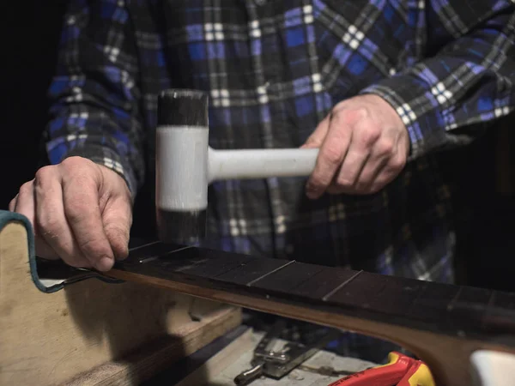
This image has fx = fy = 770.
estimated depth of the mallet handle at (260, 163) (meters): 0.775
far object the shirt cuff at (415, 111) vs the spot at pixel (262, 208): spot at pixel (262, 208)
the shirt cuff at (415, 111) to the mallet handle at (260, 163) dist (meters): 0.209
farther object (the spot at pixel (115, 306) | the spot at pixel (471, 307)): spot at pixel (115, 306)
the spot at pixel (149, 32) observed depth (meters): 1.014
